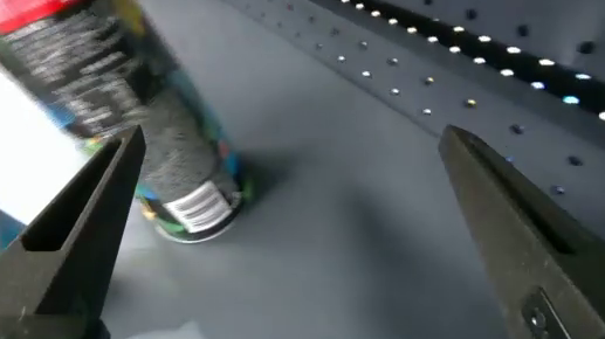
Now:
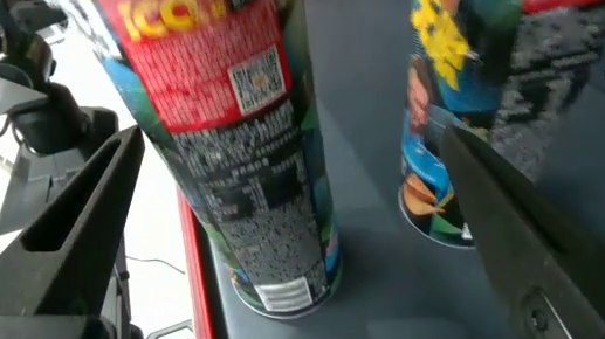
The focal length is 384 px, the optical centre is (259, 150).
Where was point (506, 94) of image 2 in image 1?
[71, 103]
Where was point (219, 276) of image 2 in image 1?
out of view
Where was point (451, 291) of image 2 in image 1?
[189, 285]
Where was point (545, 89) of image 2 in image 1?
[105, 91]
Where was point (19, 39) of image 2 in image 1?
out of view
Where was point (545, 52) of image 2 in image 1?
[65, 60]
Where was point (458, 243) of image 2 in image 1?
[191, 237]
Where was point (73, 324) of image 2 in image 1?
on the gripper
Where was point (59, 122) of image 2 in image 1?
out of view
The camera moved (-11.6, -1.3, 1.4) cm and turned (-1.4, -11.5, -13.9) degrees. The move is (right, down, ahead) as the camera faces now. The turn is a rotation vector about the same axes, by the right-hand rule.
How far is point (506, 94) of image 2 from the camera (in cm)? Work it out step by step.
In image 1: (71, 103)
Lens distortion: small
With the camera's turn undone = (71, 103) rotated by (1.4, 11.5, 13.9) degrees = (174, 65)
Disparity in x = 174 - 506 = -332 px
Pixels from centre = 174 - 259 = -85 px
Depth = (focal length * move right - pixels from centre * move ahead) / disparity = (384 * (-11.6) - (-85) * 1.4) / (-332) = (-4454.4 - (-119)) / (-332) = -4335.4 / (-332) = 13.1 cm
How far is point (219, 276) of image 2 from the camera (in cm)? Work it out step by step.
In image 1: out of view, so can't triangulate
Depth: about 24.2 cm
